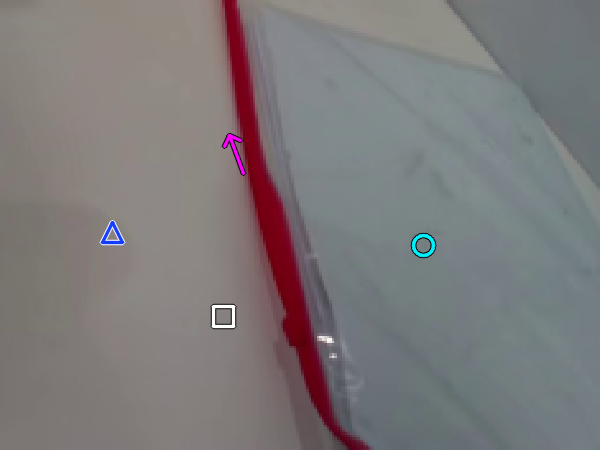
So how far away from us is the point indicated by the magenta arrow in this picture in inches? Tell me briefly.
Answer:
That's 10 inches.
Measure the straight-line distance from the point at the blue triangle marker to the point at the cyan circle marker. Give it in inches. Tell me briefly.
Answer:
Straight line: 6 inches.
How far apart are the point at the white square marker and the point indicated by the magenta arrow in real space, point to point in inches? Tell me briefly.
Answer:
The distance is about 4 inches.
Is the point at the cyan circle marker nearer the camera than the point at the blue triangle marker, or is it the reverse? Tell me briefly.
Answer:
The point at the blue triangle marker, it seems.
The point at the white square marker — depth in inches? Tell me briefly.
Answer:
Looks like 8 inches.
